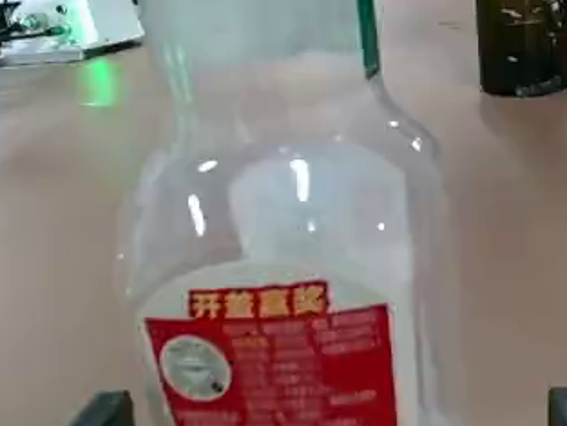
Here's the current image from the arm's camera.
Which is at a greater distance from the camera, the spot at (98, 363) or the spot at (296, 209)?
spot at (98, 363)
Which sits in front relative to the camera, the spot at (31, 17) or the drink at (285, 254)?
drink at (285, 254)
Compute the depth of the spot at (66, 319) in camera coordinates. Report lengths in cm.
37
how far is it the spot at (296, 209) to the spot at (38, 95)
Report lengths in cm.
85
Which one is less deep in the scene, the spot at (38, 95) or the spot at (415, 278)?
spot at (415, 278)
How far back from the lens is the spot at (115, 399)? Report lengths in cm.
14
